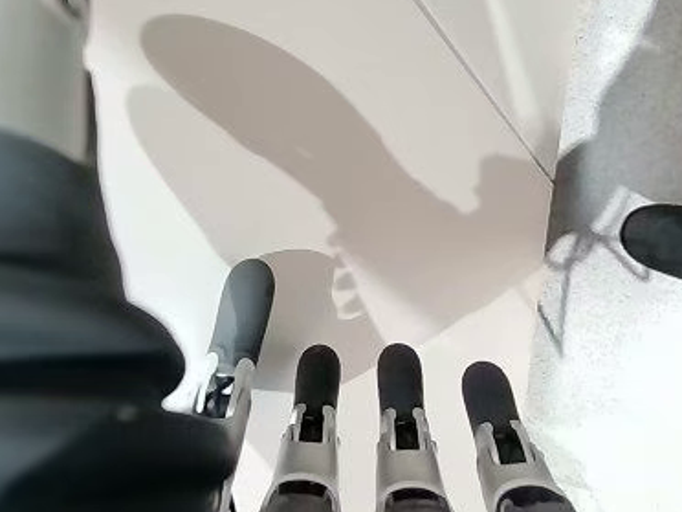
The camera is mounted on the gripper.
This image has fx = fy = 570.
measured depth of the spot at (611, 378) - 596 mm.
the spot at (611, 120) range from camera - 610 mm.
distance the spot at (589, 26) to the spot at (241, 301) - 609 mm.
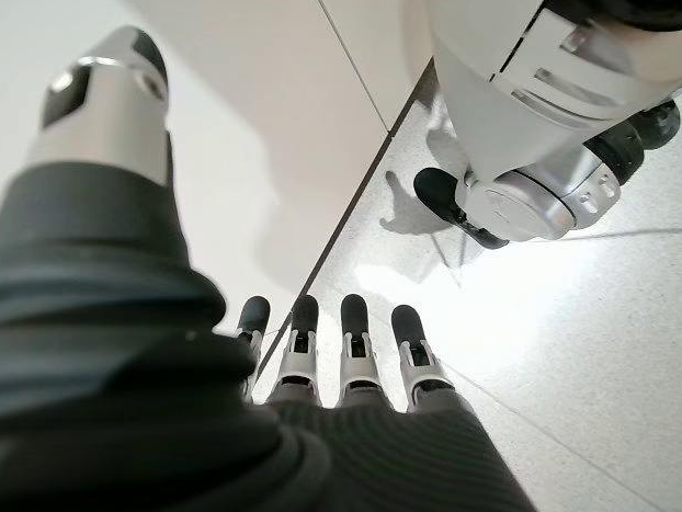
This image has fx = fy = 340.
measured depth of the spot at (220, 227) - 354 mm.
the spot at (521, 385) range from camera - 631 mm.
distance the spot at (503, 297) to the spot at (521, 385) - 148 mm.
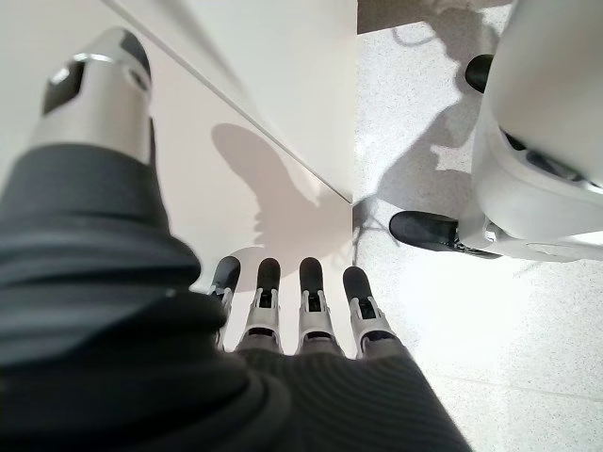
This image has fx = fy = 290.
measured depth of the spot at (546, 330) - 519 mm.
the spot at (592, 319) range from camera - 503 mm.
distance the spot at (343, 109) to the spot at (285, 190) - 273 mm.
